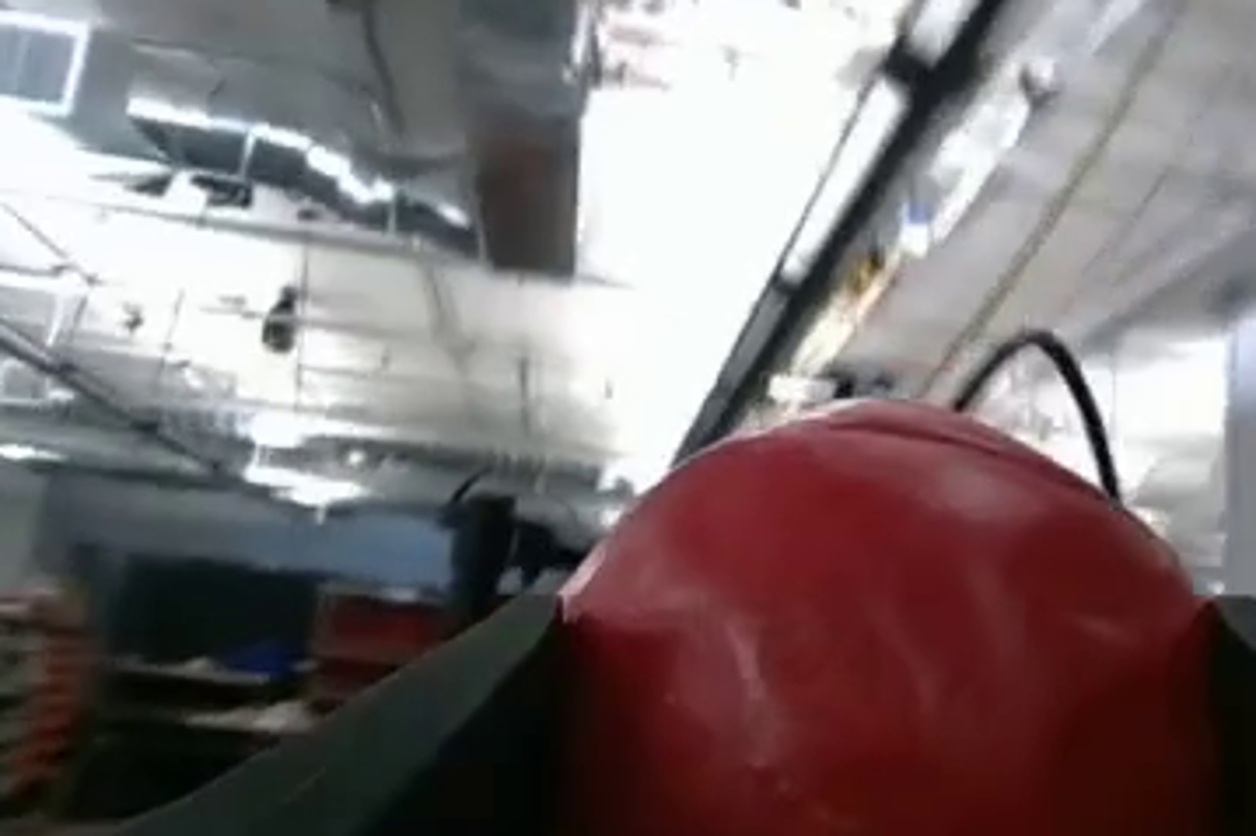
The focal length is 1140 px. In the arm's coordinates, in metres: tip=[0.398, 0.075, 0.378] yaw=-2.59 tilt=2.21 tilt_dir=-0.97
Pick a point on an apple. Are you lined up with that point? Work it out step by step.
Apple: at (876, 739)
Spot straight below the gripper: (888, 648)
Error right in the image ≈ -0.002 m
Error up in the image ≈ -0.016 m
Image right, in the arm's axes = (cos(yaw), sin(yaw)) = (cos(-2.59), sin(-2.59)) = (-0.852, -0.524)
Image up, in the arm's axes = (-sin(yaw), cos(yaw)) = (0.524, -0.852)
Move = error right * image right + error up * image up = -0.002 * (-0.852, -0.524) + (-0.016) * (0.524, -0.852) = (-0.007, 0.015) m
Target = tip + move = (0.398, 0.075) + (-0.007, 0.015) = (0.391, 0.090) m
Length of the move = sqrt((-0.007)^2 + 0.015^2) = 0.017 m
Lined up (within 0.02 m)? 0.017 < 0.02, so yes
